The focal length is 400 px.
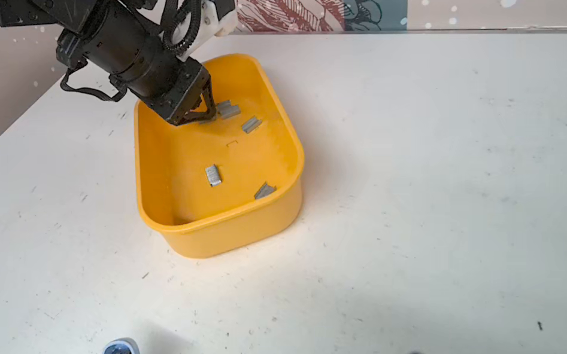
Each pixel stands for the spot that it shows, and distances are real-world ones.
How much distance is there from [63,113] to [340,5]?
1.564 feet

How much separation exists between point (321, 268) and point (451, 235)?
0.109m

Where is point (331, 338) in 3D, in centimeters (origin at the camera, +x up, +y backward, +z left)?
(-11.5, -33.5, -3.2)

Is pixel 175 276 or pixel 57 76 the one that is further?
pixel 57 76

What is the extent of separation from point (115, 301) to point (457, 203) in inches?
12.83

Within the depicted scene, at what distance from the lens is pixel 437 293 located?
34.9 cm

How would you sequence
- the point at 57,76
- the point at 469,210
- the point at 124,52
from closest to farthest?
1. the point at 124,52
2. the point at 469,210
3. the point at 57,76

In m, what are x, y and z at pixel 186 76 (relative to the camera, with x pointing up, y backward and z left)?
(0.096, -0.390, 0.099)

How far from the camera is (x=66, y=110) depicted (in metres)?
0.623

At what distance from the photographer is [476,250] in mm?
366

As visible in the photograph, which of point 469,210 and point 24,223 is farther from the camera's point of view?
point 24,223

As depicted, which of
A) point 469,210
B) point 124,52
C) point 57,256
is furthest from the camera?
point 57,256

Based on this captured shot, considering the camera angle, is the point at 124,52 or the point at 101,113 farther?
the point at 101,113

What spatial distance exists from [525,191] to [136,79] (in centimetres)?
35.2

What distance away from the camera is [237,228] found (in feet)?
1.201

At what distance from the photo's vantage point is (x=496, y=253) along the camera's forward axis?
0.364 metres

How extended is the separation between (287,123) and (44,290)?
12.01 inches

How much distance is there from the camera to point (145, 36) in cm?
34.7

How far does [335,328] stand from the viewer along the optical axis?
341mm

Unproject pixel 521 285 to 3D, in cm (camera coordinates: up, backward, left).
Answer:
(-7.2, -34.5, -16.6)

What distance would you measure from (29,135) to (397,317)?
585 millimetres

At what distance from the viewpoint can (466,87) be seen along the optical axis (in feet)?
1.603

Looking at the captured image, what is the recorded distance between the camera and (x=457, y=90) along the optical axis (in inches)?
19.26
